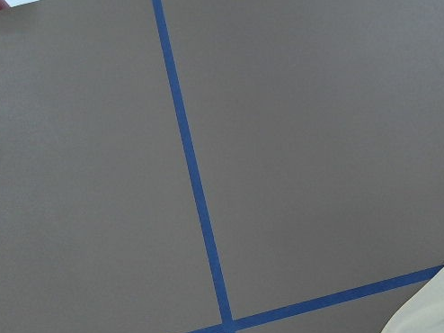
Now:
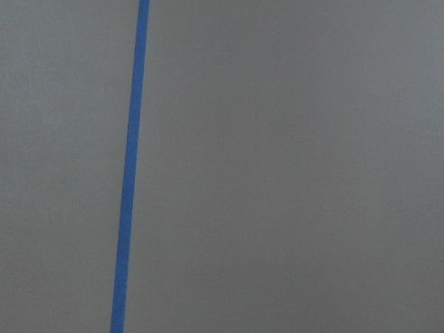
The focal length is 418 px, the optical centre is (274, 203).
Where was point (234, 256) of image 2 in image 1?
[296, 215]
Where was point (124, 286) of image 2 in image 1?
[217, 258]
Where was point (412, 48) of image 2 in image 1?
[397, 11]
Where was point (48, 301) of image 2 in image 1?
[160, 284]
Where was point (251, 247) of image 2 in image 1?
[308, 205]
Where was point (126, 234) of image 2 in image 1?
[206, 218]
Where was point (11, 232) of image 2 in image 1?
[113, 238]
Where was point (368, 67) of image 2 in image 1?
[365, 35]
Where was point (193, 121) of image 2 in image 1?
[233, 115]
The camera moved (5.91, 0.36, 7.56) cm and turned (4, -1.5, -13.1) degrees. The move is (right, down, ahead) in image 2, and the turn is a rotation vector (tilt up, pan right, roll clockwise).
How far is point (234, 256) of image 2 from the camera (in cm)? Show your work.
Match in image 1: (296, 215)
Lens distortion: small
Corrected for the turn = (296, 215) rotated by (-4, 1.5, 13.1) degrees = (300, 250)
Parallax in x = 300 - 234 = 66 px
Pixels from centre = 300 - 274 = 26 px
Depth = (focal length · move right - pixels from centre · move ahead) / parallax = (418 · 5.91 - 26 · 7.56) / 66 = (2470.38 - 196.56) / 66 = 2273.82 / 66 = 34.5 cm
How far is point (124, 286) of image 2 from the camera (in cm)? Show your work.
Match in image 1: (217, 258)
Lens distortion: small
Corrected for the turn = (217, 258) rotated by (-4, 1.5, 13.1) degrees = (213, 274)
Parallax in x = 213 - 124 = 89 px
Pixels from centre = 213 - 274 = -61 px
Depth = (focal length · move right - pixels from centre · move ahead) / parallax = (418 · 5.91 - (-61) · 7.56) / 89 = (2470.38 - (-461.16)) / 89 = 2931.54 / 89 = 32.9 cm
